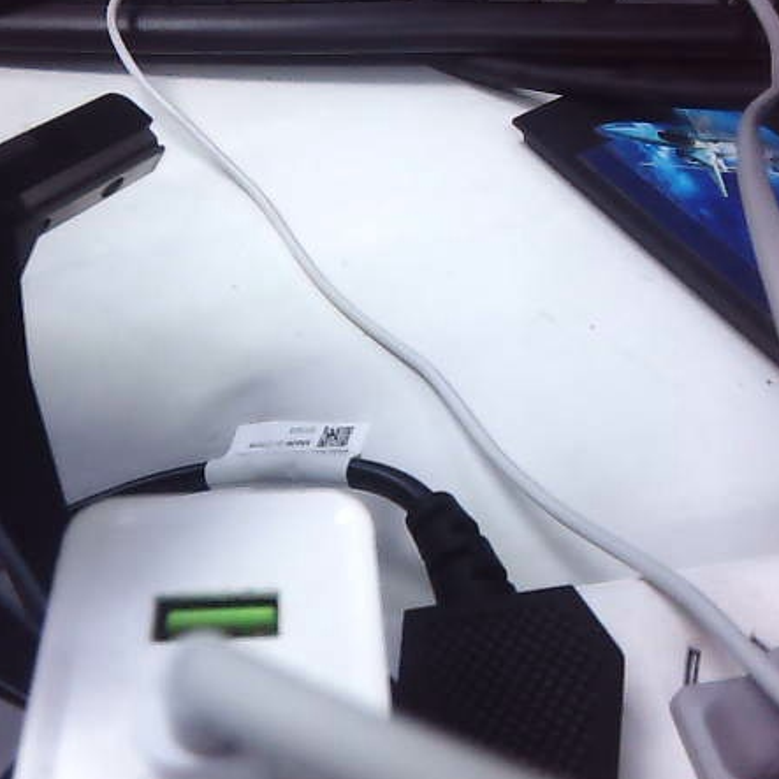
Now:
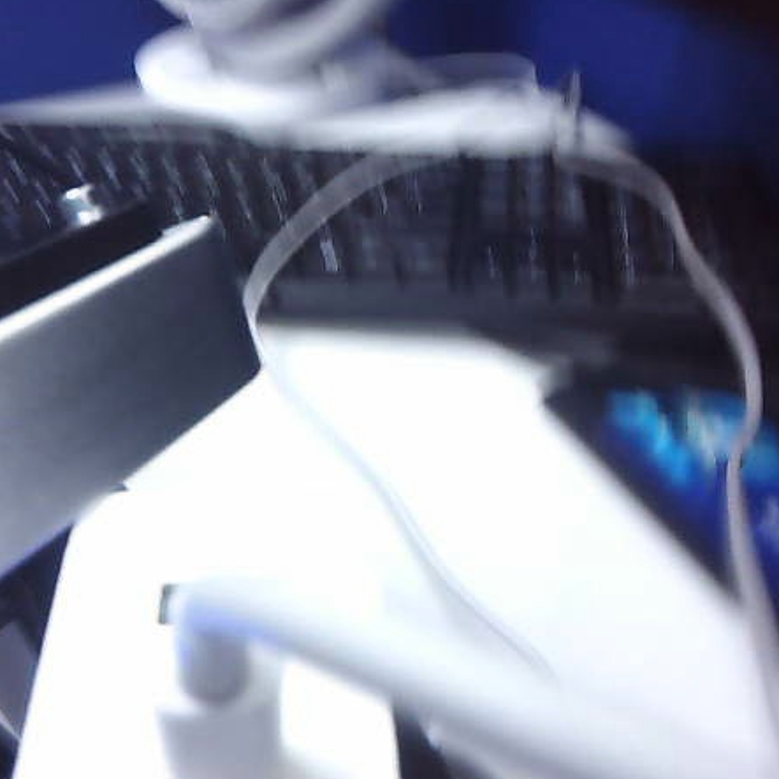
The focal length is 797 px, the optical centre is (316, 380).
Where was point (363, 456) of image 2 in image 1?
[303, 209]
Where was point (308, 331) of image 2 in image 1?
[245, 79]
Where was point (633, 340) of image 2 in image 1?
[635, 65]
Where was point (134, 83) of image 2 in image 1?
out of view
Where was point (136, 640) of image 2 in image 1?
moved
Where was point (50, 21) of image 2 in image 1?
out of view
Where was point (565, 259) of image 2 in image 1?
out of view
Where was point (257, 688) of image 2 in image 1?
moved
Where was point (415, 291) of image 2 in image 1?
[370, 16]
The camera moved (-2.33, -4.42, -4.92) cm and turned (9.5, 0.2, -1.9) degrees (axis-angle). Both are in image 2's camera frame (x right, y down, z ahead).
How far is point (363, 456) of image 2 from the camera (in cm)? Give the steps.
Match in image 1: (303, 209)
Lens distortion: small
Without the rotation = (303, 209) rotated by (-9.5, -0.2, 1.9) degrees = (304, 343)
Disparity in y = 343 − 456 = -113 px
Pixels from centre = 343 − 380 = -37 px
Depth = (focal length × move down − pixels from centre × move ahead) / disparity = (797 × (-4.42) − (-37) × (-4.92)) / (-113) = (-3522.74 − 182.04) / (-113) = -3704.78 / (-113) = 32.8 cm
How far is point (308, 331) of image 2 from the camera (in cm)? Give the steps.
Match in image 1: (245, 79)
Lens distortion: small
Without the rotation = (245, 79) rotated by (-9.5, -0.2, 1.9) degrees = (253, 220)
Disparity in y = 220 − 331 = -111 px
Pixels from centre = 220 − 380 = -160 px
Depth = (focal length × move down − pixels from centre × move ahead) / disparity = (797 × (-4.42) − (-160) × (-4.92)) / (-111) = (-3522.74 − 787.2) / (-111) = -4309.94 / (-111) = 38.8 cm
